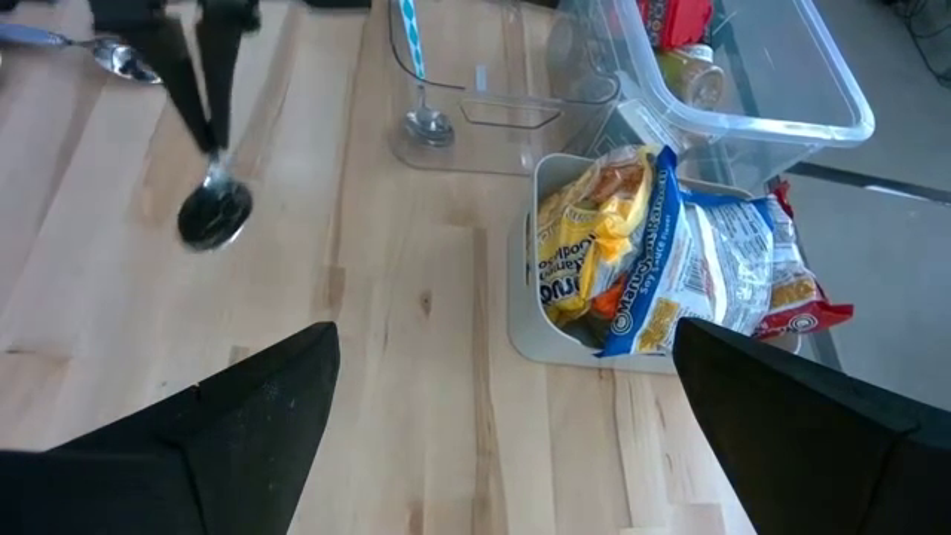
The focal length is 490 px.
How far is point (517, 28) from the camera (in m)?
0.518
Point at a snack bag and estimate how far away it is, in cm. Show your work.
Location: (592, 214)
Edge pixels: (563, 323), (605, 155)
Size in the image = sqrt((605 - 563)^2 + (323 - 155)^2) = 173 px
Real size ≈ 11.7 cm
Depth = focal length * real size / size in the image = 490 * 11.7 / 173 = 33.1 cm
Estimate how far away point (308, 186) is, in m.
0.378
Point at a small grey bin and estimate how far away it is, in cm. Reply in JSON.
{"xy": [543, 344], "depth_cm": 32.9}
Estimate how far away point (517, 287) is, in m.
0.353
